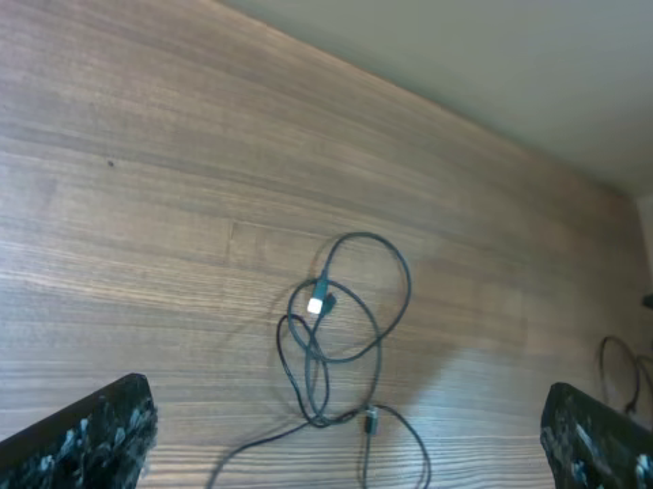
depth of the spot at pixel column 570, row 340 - 0.727 m
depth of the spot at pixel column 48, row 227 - 0.397 m
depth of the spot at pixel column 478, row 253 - 0.667 m
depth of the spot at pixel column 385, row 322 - 0.546 m
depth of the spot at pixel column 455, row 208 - 0.667 m
